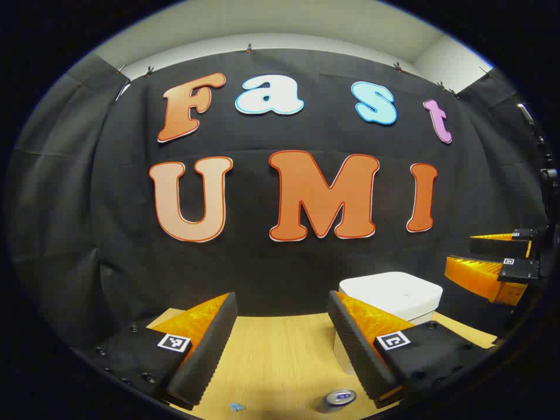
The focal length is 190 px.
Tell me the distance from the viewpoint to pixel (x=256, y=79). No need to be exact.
~39cm
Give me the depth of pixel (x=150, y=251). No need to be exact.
~40cm
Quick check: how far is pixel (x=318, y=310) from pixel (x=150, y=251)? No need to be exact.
~49cm
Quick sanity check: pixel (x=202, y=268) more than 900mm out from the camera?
no
